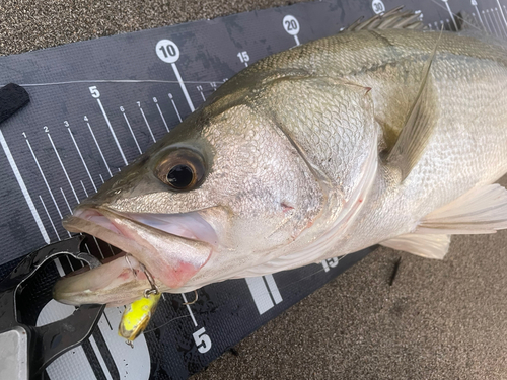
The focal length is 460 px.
Q: the yellow lure further than 6.7 inches from cam
A: yes
Q: Given 4 inches, is the spot at pixel (213, 205) nearer the camera than that?
A: no
Q: Can you measure the yellow lure near (137, 316) to the spot at pixel (29, 195)? Use inches. Write numbers in words.
A: four inches
Q: ok so the spot at pixel (265, 183) and the spot at pixel (29, 195), which one is further away from the camera in this shot
A: the spot at pixel (29, 195)
Q: The spot at pixel (486, 151): less than 6 inches from camera?
A: no
Q: What's the spatial distance between the spot at pixel (486, 151) and the spot at pixel (213, 205)? Use inches. Write numbers in words.
A: seven inches
